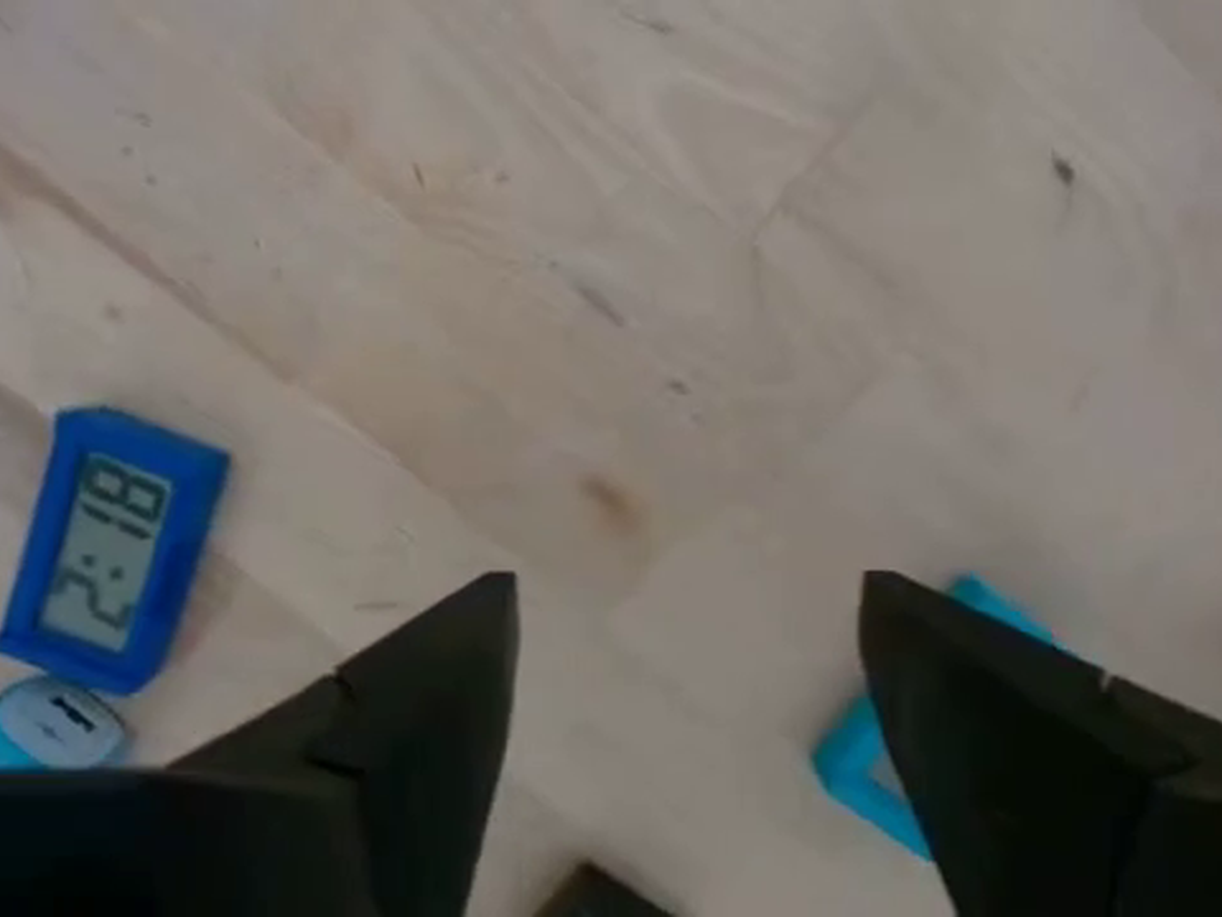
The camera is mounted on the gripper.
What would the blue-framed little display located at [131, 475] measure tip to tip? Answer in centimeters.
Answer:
6.5 cm
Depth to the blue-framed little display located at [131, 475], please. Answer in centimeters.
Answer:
19.2 cm
